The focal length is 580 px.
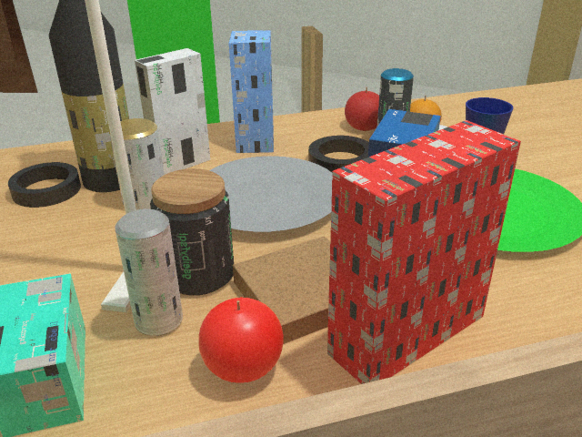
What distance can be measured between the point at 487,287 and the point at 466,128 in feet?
0.585

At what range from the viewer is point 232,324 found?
54.1 centimetres

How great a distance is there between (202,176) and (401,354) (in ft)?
0.969

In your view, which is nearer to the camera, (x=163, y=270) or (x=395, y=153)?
(x=395, y=153)

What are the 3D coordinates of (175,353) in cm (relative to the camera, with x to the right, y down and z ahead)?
(-12.1, 14.2, 61.2)

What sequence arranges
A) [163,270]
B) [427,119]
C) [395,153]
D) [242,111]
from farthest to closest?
[242,111] → [427,119] → [163,270] → [395,153]

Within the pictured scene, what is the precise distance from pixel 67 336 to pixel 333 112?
76.8 centimetres

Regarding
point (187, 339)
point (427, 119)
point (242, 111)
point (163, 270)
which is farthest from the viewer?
point (242, 111)

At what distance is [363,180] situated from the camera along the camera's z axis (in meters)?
0.478

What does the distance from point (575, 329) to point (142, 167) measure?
578mm

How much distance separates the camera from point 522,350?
0.349 metres

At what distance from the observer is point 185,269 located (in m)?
0.664

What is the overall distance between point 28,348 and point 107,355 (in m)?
0.109

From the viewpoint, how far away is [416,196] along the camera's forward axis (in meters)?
0.475

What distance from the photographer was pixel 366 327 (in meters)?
0.533

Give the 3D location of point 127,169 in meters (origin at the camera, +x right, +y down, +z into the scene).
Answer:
(-0.183, -0.055, 0.657)

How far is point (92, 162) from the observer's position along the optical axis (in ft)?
2.879

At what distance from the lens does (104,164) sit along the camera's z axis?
880 millimetres

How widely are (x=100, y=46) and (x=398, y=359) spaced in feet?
1.399

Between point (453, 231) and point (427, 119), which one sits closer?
point (453, 231)

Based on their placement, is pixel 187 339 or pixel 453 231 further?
pixel 187 339

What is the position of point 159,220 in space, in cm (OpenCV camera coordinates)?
(-13.1, 0.2, 58.2)

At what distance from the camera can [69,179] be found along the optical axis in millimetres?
890
